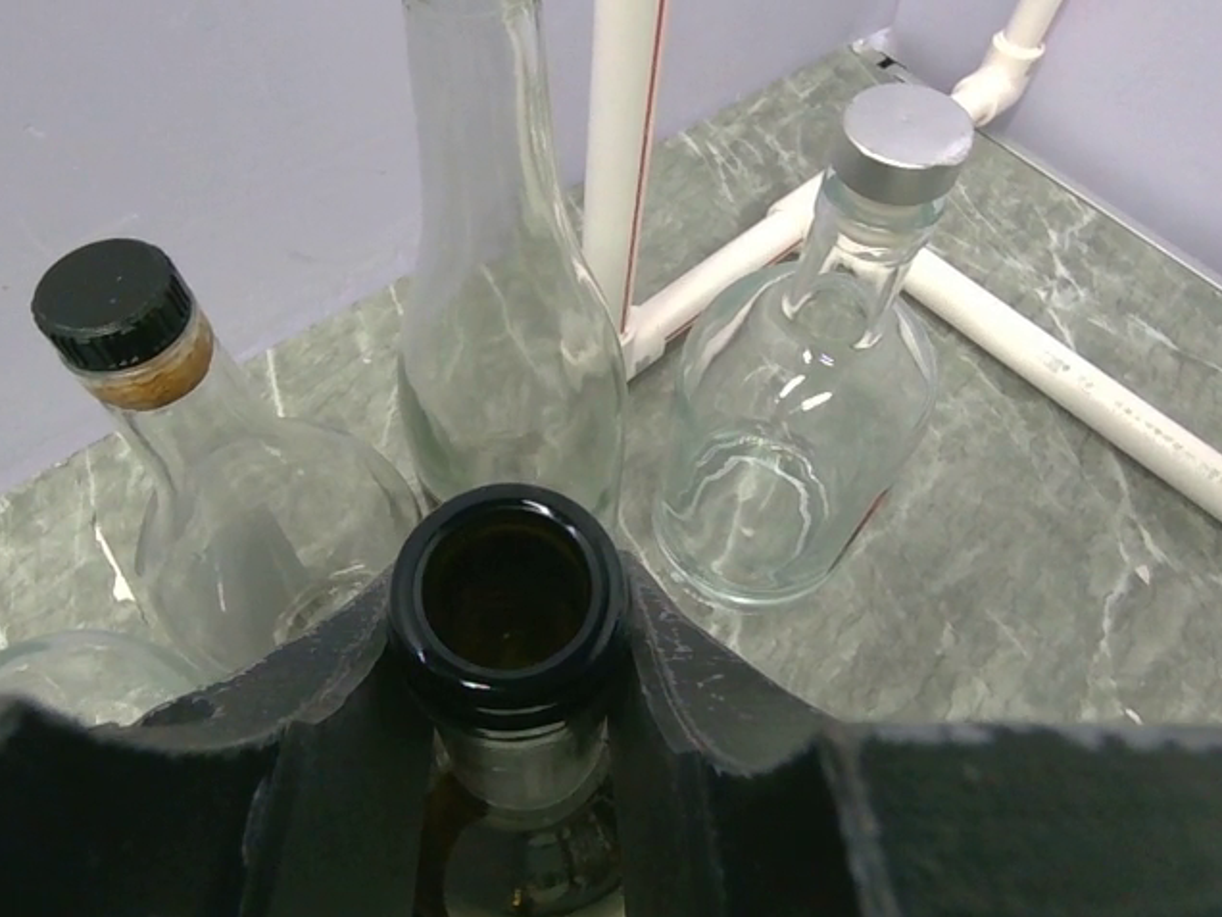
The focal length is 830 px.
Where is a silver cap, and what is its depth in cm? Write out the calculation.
Location: (907, 125)
Endpoints: (844, 130), (965, 159)
Size in pixels = sqrt((965 - 844)**2 + (159 - 130)**2) = 124 px
Physical size ~ 3.0 cm
Depth = focal length * physical size / size in pixels = 830 * 3.0 / 124 = 20.1 cm
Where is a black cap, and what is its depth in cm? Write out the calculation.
Location: (108, 297)
Endpoints: (51, 342), (174, 266)
Size in pixels = sqrt((174 - 51)**2 + (342 - 266)**2) = 145 px
Physical size ~ 2.7 cm
Depth = focal length * physical size / size in pixels = 830 * 2.7 / 145 = 15.5 cm
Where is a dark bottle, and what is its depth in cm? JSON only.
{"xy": [506, 585], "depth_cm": 13.0}
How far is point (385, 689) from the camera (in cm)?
9.4
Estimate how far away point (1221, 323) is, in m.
0.480
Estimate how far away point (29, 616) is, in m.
0.396
